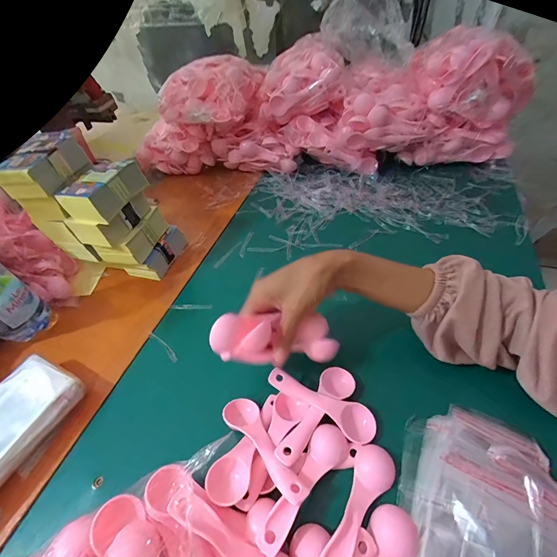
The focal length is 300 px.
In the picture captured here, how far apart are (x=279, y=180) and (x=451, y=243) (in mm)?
345

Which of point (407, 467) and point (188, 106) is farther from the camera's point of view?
point (188, 106)

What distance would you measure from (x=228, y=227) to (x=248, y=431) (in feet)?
1.131

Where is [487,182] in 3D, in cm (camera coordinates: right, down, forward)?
(36.0, -16.5, 51.3)

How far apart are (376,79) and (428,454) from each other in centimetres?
59.3

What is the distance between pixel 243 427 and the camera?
290 mm

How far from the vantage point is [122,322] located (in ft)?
1.359

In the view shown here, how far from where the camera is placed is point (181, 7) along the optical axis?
114.8cm

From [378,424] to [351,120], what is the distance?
1.642ft

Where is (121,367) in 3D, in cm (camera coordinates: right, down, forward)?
(-20.0, 11.3, 38.0)

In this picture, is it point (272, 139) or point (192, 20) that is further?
point (192, 20)

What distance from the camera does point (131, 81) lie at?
1.418 m

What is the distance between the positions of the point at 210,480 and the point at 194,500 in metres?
0.023

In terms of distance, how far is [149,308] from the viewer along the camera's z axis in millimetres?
426

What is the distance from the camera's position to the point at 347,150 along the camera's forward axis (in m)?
0.587

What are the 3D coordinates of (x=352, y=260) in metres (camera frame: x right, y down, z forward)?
(0.068, -0.016, 0.275)

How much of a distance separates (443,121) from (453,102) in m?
0.036

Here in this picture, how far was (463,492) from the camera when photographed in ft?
0.799

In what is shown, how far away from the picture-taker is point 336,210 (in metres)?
0.546

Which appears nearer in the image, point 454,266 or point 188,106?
point 454,266

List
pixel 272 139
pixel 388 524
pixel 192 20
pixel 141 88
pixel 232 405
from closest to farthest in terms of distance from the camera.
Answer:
1. pixel 388 524
2. pixel 232 405
3. pixel 272 139
4. pixel 192 20
5. pixel 141 88

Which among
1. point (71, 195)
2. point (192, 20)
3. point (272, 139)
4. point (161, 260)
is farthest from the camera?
point (192, 20)

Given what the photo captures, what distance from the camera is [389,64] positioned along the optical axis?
581 millimetres
